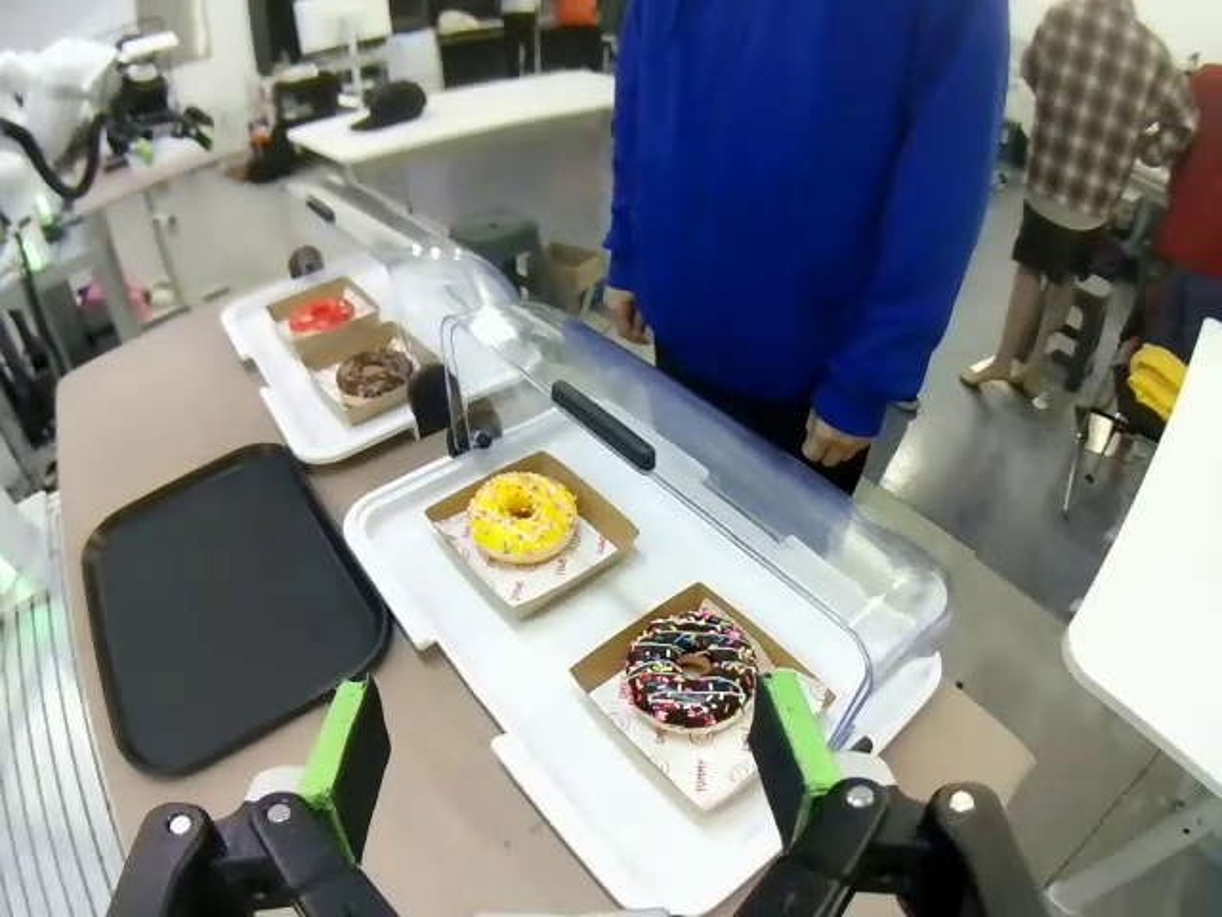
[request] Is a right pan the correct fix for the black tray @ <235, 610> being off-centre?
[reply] no
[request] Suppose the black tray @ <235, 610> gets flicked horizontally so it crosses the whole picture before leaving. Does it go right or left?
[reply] right
